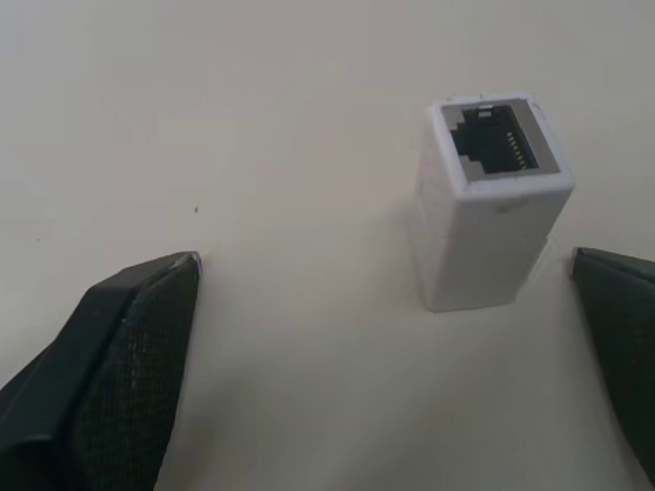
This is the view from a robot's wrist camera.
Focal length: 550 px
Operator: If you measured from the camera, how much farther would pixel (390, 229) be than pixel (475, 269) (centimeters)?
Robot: Approximately 2.0 cm.
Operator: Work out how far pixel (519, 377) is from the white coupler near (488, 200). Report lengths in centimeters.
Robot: The distance is about 3.6 cm.
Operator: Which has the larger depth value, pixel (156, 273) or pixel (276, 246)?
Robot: That's pixel (276, 246).
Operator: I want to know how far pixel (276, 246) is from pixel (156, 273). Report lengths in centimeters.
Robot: 3.2 cm or so.
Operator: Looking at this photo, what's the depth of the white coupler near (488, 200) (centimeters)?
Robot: 7.9 cm or so.
